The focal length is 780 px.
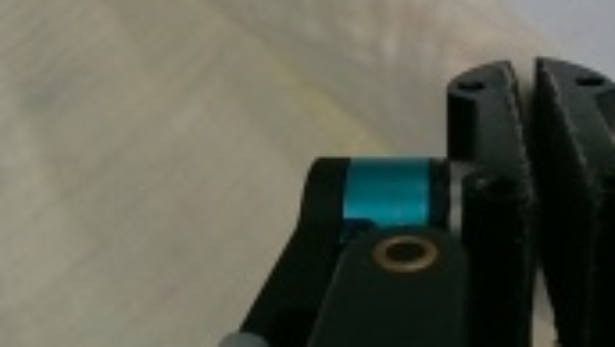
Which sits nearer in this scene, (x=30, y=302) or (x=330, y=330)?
(x=330, y=330)

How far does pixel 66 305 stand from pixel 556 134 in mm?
144

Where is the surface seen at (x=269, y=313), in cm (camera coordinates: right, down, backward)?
(-0.3, 1.3, -7.5)

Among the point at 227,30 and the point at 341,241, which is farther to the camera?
the point at 227,30

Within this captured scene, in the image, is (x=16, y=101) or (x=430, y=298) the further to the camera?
(x=16, y=101)

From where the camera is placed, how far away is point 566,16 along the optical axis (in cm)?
19.3

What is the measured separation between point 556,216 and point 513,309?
1.7 cm

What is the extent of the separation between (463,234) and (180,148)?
14.4 cm

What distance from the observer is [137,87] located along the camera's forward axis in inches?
9.11

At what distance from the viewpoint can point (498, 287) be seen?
0.255 ft

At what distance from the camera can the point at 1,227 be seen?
0.221m

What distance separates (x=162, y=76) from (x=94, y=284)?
0.203 feet

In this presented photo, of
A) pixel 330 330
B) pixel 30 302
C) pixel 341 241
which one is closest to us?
pixel 330 330

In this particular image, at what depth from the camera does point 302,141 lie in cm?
20.2

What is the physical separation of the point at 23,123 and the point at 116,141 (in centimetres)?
3.4

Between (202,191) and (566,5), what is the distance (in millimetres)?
106

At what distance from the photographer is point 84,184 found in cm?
21.9

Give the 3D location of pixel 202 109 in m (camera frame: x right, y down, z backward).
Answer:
(-0.028, -0.018, -0.219)

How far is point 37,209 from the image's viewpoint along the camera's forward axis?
0.220m

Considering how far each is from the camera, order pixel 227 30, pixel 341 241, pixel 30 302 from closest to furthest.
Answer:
1. pixel 341 241
2. pixel 30 302
3. pixel 227 30

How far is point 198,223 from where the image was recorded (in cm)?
20.0

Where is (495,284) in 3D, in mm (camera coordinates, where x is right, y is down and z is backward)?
(19, 11, -78)

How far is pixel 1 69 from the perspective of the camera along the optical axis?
254mm
